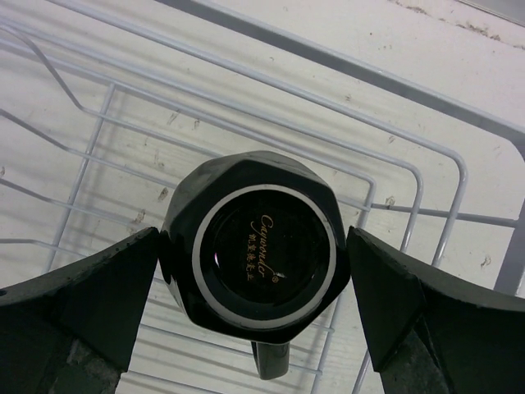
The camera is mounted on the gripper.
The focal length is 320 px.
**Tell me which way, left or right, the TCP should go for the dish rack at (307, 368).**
right

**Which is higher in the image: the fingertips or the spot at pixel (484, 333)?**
the fingertips

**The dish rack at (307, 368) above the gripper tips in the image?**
no

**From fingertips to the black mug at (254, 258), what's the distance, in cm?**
around 2.4 cm

